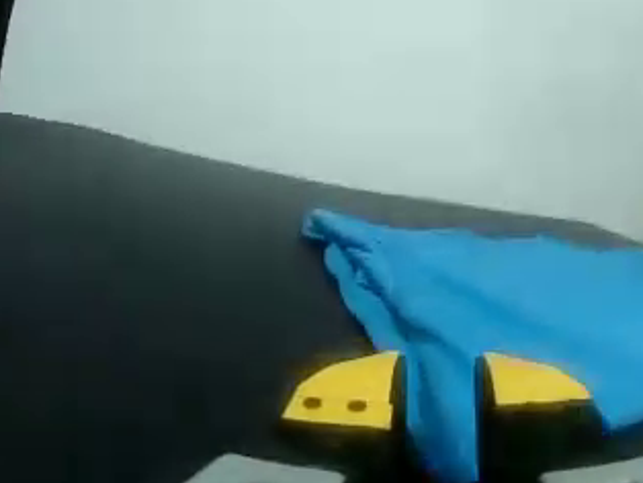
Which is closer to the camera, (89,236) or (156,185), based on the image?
(89,236)

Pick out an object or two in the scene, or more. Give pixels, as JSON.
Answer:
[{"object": "dark tabletop", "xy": [50, 265]}, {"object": "blue cloth", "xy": [551, 316]}]

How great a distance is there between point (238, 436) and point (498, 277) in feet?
0.774

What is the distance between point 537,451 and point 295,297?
8.04 inches

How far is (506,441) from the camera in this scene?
7.0 centimetres

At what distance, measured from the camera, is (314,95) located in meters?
0.664

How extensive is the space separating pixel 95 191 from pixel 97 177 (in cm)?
5.1

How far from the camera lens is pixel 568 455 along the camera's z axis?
6.1cm

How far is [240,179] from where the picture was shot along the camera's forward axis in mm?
568

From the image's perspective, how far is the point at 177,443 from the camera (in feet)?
0.428

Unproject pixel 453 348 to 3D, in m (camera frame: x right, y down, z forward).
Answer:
(0.061, 0.053, 0.199)

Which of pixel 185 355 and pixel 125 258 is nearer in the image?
pixel 185 355

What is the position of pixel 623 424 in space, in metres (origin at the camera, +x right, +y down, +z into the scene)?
(0.130, 0.095, 0.154)

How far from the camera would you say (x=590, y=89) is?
71.2 cm

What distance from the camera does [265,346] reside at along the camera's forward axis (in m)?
0.201

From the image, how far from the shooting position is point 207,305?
228 millimetres

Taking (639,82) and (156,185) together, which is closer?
(156,185)

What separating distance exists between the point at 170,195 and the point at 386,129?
410 millimetres
